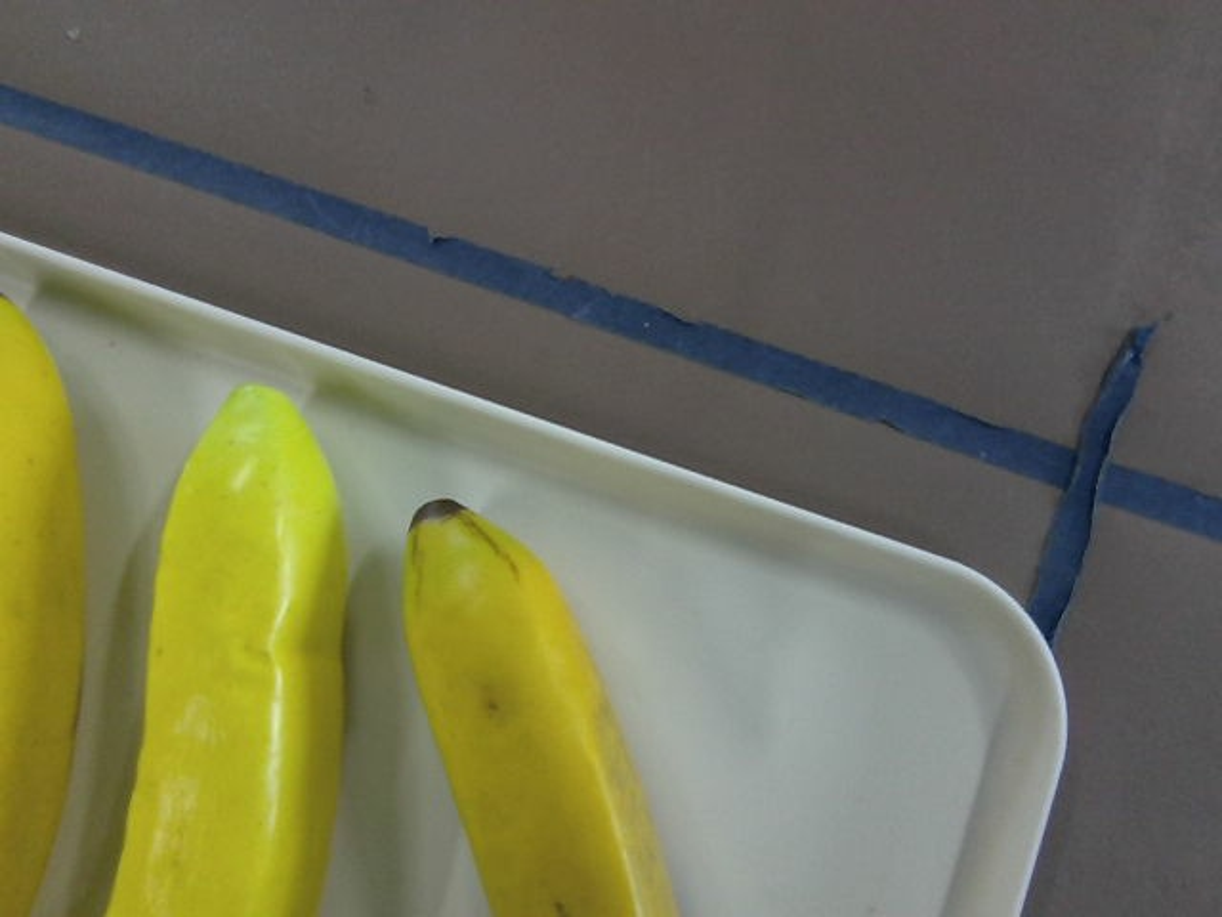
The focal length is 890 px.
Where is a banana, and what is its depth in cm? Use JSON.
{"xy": [545, 784], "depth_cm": 16.2}
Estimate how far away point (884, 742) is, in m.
0.20
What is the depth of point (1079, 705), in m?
0.20
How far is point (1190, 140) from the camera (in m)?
0.22
